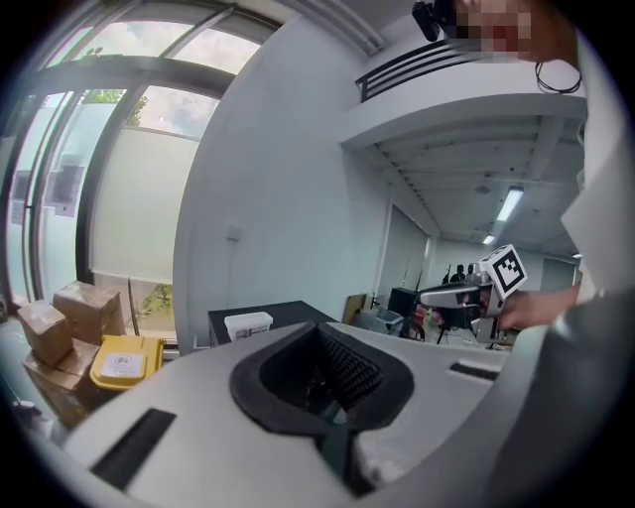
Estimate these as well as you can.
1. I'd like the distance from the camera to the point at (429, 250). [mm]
Around 4741 millimetres.
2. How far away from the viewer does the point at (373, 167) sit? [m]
Around 1.853 metres.
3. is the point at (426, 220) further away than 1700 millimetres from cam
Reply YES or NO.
YES.
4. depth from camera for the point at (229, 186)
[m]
Around 0.885 metres.
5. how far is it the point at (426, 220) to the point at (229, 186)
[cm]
Around 463.2 centimetres.
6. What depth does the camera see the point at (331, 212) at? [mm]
Around 1480 millimetres.
